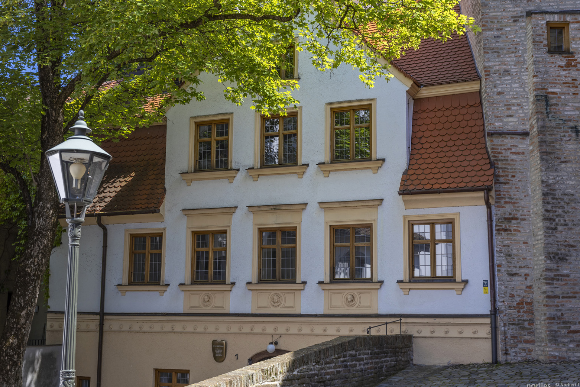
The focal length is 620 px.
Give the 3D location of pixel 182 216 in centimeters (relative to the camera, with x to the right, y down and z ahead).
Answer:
(-290, 61, 1671)

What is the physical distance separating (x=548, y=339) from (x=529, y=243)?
2.09 metres

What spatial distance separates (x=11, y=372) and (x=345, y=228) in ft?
26.1

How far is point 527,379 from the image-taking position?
10.9 m

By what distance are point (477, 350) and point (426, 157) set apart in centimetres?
450

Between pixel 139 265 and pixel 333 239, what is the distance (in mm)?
5593

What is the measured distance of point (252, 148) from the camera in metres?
16.3

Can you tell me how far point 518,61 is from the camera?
14438mm

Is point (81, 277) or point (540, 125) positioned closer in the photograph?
point (540, 125)

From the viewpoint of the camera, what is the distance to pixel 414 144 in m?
14.9

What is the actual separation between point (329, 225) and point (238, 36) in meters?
4.95

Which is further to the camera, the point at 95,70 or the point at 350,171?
the point at 350,171

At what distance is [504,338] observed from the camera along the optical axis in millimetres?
13224

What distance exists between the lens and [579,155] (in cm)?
1347

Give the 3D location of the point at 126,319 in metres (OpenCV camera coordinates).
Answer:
(-4.39, 3.39, 16.63)

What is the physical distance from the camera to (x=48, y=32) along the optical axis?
12.7 meters

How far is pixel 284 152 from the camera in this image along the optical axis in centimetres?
1616

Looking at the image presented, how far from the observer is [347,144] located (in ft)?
50.9

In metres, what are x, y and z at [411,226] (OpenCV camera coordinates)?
(2.85, 0.78, 14.55)

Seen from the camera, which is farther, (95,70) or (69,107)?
(69,107)

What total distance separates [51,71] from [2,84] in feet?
3.87
